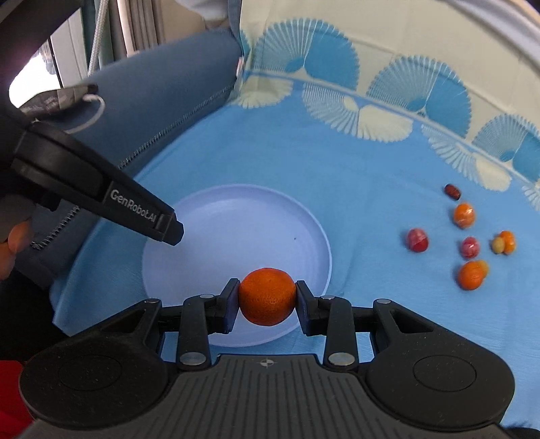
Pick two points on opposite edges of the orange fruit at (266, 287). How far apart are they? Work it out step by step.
Physical size ~ 3.2 cm
Endpoints: (265, 325), (268, 267)
Size in the image = sqrt((268 - 265)**2 + (325 - 267)**2) = 58 px
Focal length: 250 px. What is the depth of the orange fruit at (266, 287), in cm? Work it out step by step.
Distance from the camera = focal length * physical size / size in the image = 250 * 3.2 / 58 = 13.8 cm
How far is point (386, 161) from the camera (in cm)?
40.9
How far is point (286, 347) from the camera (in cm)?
21.7
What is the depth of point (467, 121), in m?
0.43
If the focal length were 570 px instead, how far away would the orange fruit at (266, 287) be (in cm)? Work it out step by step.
Distance from the camera = focal length * physical size / size in the image = 570 * 3.2 / 58 = 31.4 cm
